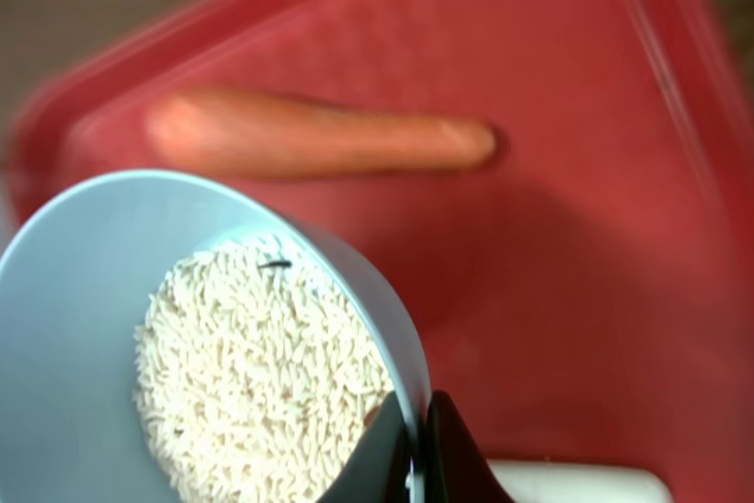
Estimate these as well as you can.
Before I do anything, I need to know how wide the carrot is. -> 2.6 cm
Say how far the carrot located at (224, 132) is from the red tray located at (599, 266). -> 15.1 cm
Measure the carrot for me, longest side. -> 13.5 cm
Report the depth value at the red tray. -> 17.6 cm
